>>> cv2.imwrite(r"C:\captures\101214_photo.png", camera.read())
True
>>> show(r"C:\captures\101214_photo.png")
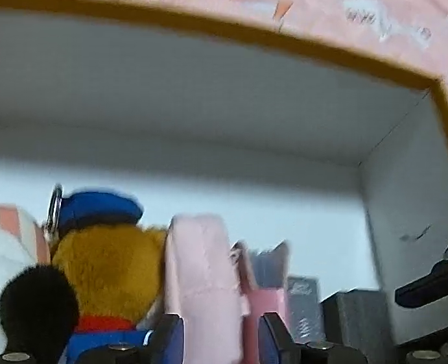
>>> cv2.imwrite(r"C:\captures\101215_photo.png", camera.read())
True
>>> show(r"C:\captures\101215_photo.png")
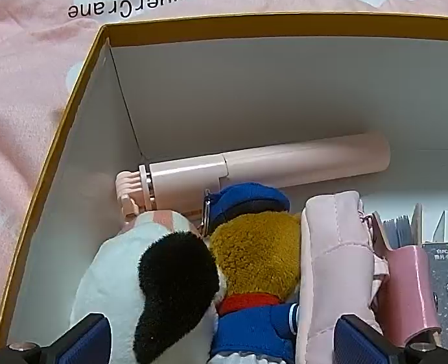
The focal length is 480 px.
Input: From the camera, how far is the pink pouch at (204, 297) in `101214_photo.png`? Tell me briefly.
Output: It's roughly 19.7 cm from the lens.
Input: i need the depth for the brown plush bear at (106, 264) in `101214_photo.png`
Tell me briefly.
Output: The camera is 21.2 cm from the brown plush bear at (106, 264) in `101214_photo.png`.
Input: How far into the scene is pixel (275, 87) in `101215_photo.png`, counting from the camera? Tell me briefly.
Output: Looks like 27.7 cm.
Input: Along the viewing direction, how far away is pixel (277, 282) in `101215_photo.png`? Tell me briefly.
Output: Somewhere near 20.7 cm.
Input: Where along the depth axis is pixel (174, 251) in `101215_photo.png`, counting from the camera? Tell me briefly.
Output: Depth: 18.4 cm.
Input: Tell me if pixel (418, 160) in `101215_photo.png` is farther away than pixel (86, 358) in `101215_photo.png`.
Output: Yes
